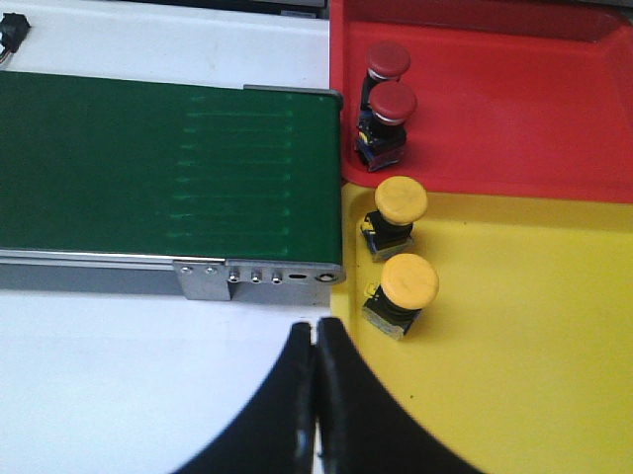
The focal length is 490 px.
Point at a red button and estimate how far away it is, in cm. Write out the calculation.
Pixel: (388, 56)
Opposite edges: (367, 59), (409, 59)
Size in pixels = 409 − 367 = 42 px
Real size ≈ 3.5 cm
Depth = focal length × real size / size in pixels = 490 × 3.5 / 42 = 40.8 cm
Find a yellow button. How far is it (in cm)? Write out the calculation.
Pixel: (409, 281)
Opposite edges: (381, 281), (438, 281)
Size in pixels = 438 − 381 = 57 px
Real size ≈ 3.7 cm
Depth = focal length × real size / size in pixels = 490 × 3.7 / 57 = 31.8 cm
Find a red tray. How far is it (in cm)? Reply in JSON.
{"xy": [521, 84], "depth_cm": 50.8}
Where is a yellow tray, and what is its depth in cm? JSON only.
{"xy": [512, 367], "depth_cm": 36.6}
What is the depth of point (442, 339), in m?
0.373
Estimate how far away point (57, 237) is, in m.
0.316
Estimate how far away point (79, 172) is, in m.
0.341
